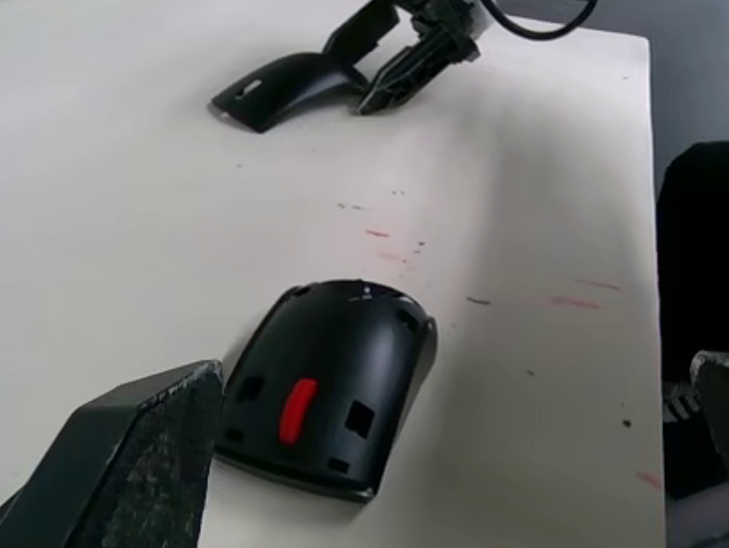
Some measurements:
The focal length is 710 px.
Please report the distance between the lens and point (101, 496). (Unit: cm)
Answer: roughly 6.3cm
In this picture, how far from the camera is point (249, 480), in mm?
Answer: roughly 215mm
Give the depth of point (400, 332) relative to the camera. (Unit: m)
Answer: roughly 0.243m
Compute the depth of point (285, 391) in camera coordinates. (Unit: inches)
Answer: roughly 8.6in
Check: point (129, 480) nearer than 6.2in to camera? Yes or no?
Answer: yes
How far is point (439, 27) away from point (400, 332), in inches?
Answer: roughly 11.6in
